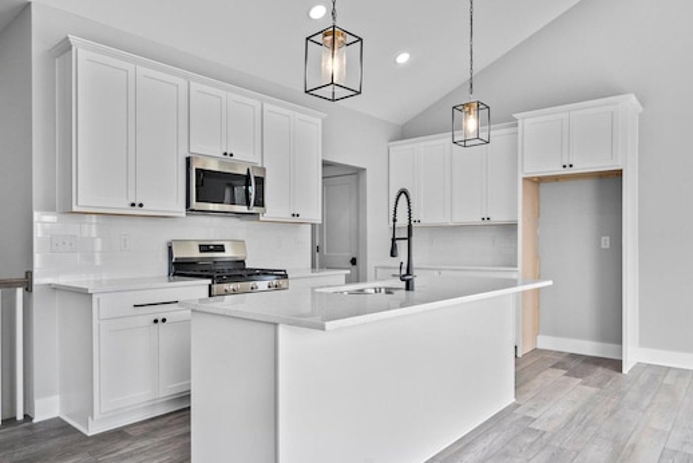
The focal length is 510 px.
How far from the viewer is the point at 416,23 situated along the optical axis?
4.80 m

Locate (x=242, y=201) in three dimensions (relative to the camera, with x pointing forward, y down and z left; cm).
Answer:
(412, -24, 85)

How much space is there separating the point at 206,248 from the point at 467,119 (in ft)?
7.46

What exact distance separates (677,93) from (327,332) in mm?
4333

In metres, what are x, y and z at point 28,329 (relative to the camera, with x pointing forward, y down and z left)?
(3.22, 0.64, 2.07)

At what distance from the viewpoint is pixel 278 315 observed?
175cm

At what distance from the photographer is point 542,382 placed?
13.4ft

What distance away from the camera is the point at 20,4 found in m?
3.27

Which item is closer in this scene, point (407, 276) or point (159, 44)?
point (407, 276)

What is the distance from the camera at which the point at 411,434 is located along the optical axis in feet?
8.17

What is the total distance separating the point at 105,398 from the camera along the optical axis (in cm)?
292

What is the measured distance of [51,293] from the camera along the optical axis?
3.25 metres

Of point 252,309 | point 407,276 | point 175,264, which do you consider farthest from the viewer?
point 175,264

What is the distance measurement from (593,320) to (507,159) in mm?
1818

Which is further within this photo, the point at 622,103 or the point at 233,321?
the point at 622,103

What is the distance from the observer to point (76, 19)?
11.3 feet

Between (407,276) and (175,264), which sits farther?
(175,264)

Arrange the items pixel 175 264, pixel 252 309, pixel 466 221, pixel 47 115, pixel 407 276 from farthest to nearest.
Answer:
pixel 466 221, pixel 175 264, pixel 47 115, pixel 407 276, pixel 252 309

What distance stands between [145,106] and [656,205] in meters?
4.45

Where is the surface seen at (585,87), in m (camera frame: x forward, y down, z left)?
(5.13, -1.43, -2.37)

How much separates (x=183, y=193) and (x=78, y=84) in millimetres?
971

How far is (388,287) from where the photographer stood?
2.95 m

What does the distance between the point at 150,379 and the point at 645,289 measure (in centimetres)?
438
